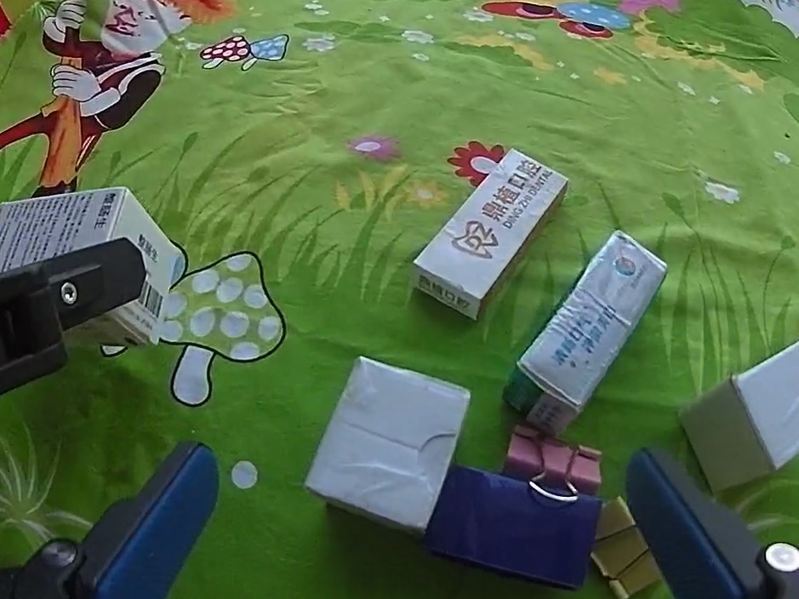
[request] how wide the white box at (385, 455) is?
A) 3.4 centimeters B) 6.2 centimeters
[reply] A
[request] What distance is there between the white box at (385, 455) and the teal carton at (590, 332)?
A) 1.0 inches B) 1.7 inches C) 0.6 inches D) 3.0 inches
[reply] D
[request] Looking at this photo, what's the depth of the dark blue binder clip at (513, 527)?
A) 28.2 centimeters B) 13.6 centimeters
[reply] B
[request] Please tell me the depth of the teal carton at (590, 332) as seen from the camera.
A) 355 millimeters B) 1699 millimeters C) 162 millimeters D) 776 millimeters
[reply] C
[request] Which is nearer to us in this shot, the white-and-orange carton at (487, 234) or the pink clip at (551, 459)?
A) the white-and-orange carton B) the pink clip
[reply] B
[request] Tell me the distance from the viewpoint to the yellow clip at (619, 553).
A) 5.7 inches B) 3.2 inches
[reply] A
